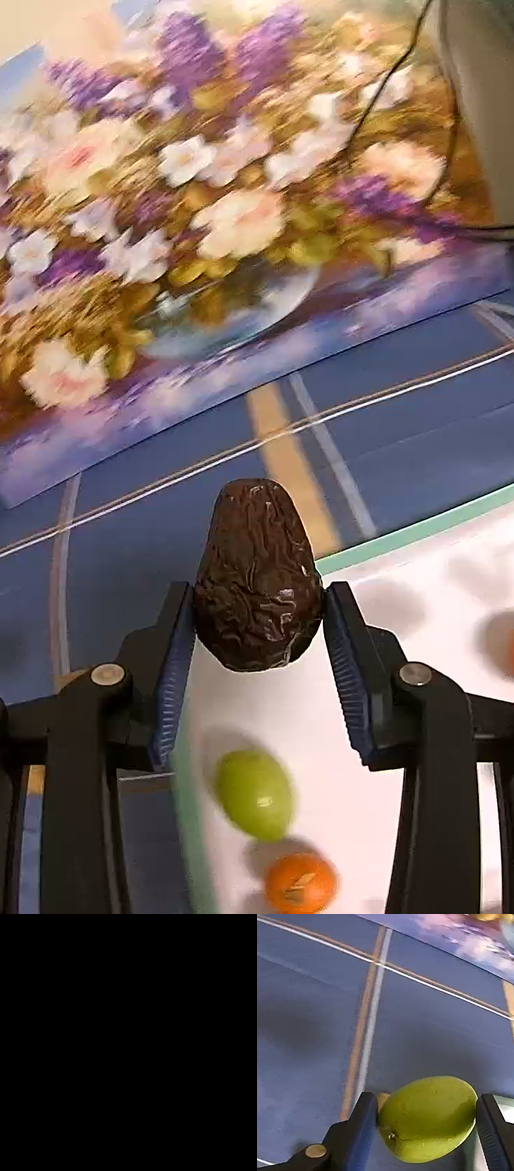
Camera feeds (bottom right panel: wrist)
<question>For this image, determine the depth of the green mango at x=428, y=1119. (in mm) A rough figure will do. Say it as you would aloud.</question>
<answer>one hundred eleven millimetres</answer>
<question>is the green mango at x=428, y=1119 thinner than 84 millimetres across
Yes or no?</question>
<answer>yes</answer>
